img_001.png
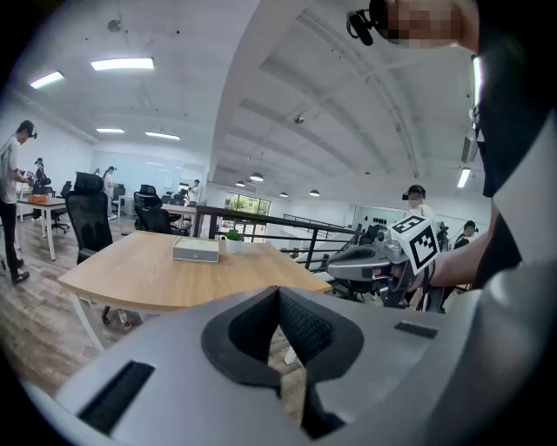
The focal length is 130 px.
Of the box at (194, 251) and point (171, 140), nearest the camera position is the box at (194, 251).
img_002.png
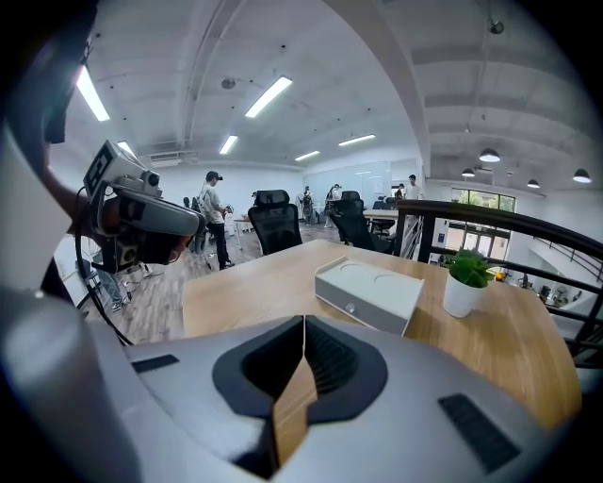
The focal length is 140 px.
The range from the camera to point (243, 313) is 0.35 metres.
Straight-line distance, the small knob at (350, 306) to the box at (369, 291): 0.05 metres.
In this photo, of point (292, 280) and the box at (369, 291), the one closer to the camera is the box at (369, 291).
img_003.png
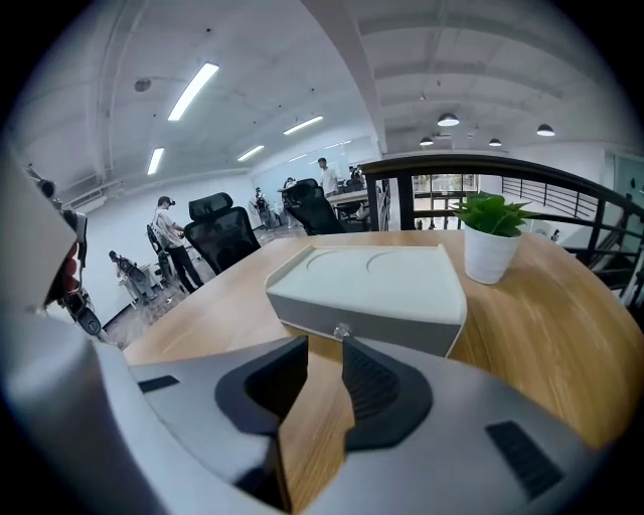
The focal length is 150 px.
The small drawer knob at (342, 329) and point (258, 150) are 6.50 metres apart.
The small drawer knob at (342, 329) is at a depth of 0.17 metres.
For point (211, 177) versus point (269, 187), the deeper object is point (269, 187).
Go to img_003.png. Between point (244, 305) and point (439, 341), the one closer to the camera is point (439, 341).
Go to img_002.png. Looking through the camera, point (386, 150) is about 3.92 metres away.
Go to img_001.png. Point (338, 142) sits 3.66 metres from the camera.
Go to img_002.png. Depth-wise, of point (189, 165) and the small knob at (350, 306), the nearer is the small knob at (350, 306).
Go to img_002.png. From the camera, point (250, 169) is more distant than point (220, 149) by 1.63 metres.
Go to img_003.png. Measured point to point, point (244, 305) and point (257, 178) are 6.52 metres apart.
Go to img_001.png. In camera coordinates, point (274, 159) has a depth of 5.54 metres.
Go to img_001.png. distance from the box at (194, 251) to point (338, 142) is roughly 4.73 metres
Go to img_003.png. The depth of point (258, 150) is 4.54 metres.
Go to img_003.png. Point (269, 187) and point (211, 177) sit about 2.11 metres from each other.
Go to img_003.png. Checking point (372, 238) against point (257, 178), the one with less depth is point (372, 238).
